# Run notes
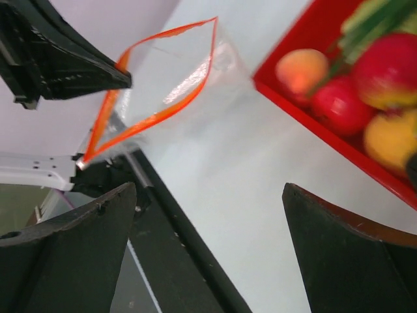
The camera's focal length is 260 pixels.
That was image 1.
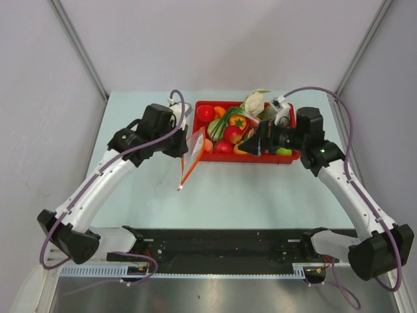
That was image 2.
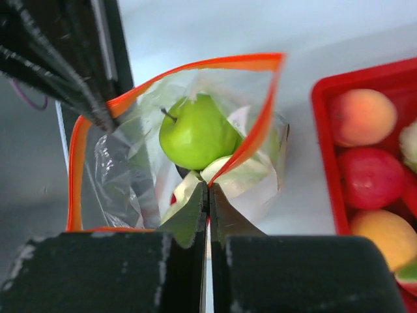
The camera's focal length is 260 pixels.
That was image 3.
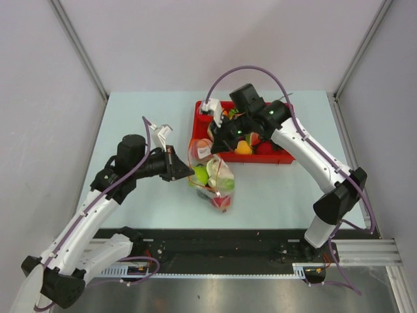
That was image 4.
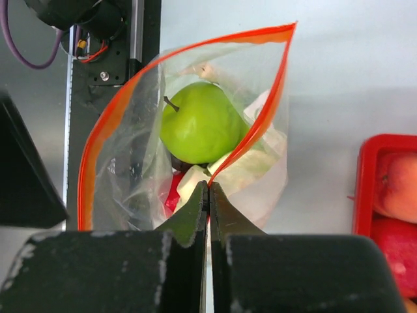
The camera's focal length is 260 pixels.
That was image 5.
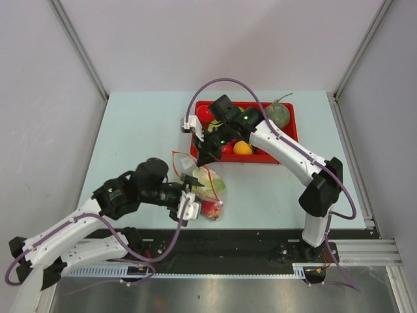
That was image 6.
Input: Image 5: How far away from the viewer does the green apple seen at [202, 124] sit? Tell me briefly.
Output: About 226 mm from the camera.
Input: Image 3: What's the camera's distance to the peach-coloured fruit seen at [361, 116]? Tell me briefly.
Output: Estimated at 298 mm.
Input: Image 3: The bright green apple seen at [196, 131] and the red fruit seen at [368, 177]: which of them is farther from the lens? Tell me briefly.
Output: Probably the red fruit.
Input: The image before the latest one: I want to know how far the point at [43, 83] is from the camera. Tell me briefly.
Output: Close to 449 mm.
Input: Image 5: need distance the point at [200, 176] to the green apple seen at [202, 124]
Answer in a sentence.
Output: It's about 47 mm.
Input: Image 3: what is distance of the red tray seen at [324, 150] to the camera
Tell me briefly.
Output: Maybe 309 mm.
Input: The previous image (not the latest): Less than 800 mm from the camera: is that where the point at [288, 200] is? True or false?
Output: True
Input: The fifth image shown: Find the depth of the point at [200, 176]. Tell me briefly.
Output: Close to 235 mm.
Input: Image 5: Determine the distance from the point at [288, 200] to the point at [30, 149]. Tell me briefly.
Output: Around 306 mm.
